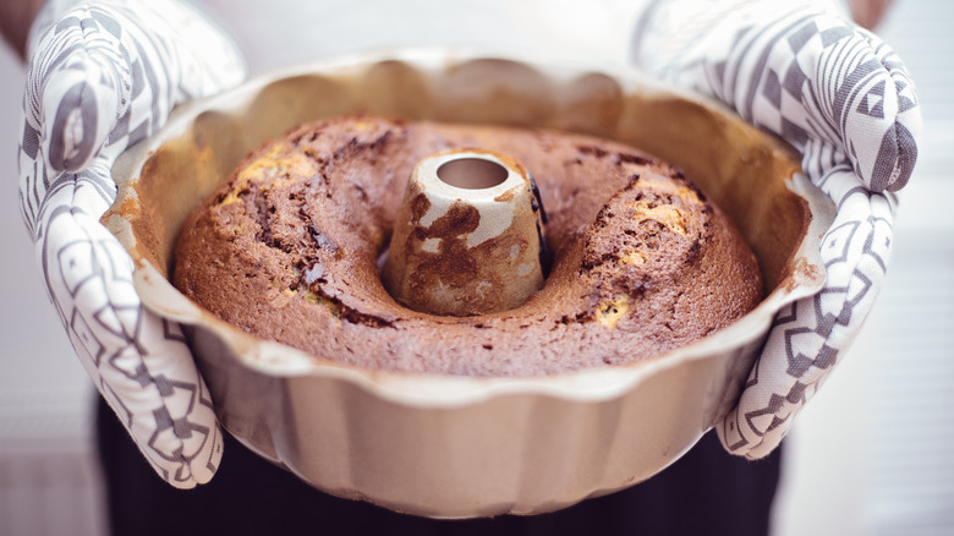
Question: I'm about to grab the center tube of bundt pan at (466, 235). How wide is it? No need to be exact.
Answer: 6 centimeters

Question: Measure longest side of the cake at (350, 209). No need to be exact.
Answer: 22 centimeters

